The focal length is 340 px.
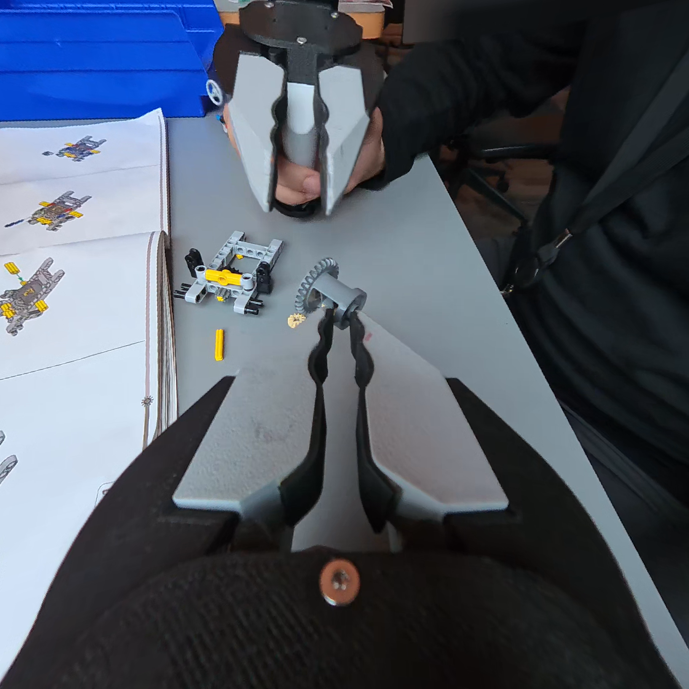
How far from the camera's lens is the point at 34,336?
0.211 metres

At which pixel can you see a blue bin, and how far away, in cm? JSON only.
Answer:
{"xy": [70, 50], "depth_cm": 37.1}

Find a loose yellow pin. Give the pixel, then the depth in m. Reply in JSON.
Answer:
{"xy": [219, 344], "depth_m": 0.214}

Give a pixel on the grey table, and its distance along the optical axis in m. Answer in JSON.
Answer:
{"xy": [442, 273], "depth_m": 0.266}

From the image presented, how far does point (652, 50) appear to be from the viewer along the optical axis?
21.2 centimetres

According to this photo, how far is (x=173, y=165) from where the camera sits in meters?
0.362

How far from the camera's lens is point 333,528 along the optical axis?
157 mm

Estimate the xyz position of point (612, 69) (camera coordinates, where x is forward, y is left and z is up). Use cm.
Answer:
(23.6, -18.5, 19.1)

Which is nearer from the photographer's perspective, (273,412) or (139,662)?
(139,662)

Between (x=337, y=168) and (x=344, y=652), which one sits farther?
(x=337, y=168)

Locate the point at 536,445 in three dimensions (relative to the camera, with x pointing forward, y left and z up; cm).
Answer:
(18.3, -10.3, -5.4)

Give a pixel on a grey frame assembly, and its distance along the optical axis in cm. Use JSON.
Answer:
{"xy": [230, 273], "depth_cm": 22.7}

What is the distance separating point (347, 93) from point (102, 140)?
0.356 meters

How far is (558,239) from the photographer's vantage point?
0.287 metres

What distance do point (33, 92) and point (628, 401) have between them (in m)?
0.694

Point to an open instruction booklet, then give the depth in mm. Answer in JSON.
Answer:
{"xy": [48, 290], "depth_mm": 232}

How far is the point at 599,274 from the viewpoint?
0.259m

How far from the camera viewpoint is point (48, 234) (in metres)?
0.278

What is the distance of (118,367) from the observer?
0.650ft

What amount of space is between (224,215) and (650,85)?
12.58 inches

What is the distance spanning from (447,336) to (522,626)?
0.192m

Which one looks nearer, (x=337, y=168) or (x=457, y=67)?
(x=337, y=168)
